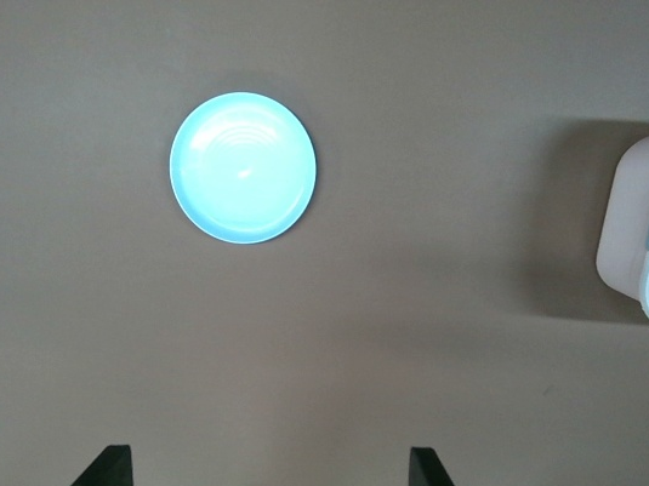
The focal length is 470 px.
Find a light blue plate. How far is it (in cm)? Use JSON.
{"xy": [243, 169], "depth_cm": 60.5}
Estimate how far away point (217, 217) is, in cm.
62.1
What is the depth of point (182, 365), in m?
0.680
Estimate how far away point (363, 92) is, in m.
0.582
